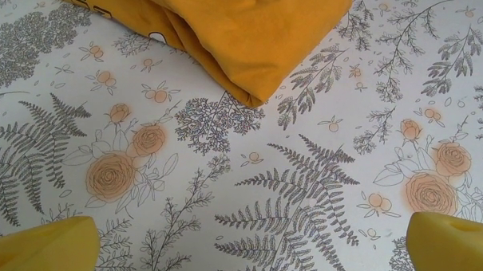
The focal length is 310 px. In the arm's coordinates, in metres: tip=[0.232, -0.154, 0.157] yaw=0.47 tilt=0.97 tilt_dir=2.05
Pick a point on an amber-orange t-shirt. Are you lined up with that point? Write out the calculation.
Amber-orange t-shirt: at (227, 11)
Spot straight below the gripper: (256, 265)
Gap right in the picture ≈ -0.018 m
Gap up in the picture ≈ 0.191 m
Picture right, in the arm's axes = (cos(yaw), sin(yaw)) = (cos(0.47), sin(0.47)) = (0.892, 0.453)
Picture up, in the arm's axes = (-sin(yaw), cos(yaw)) = (-0.453, 0.892)
Move = gap right · picture right + gap up · picture up = -0.018 · (0.892, 0.453) + 0.191 · (-0.453, 0.892) = (-0.103, 0.162) m
New position = tip + move = (0.232, -0.154) + (-0.103, 0.162) = (0.129, 0.008) m
Distance to move = √((-0.103)² + 0.162²) = 0.192 m
Lined up (within 0.02 m)? 0.192 ≥ 0.02, so no
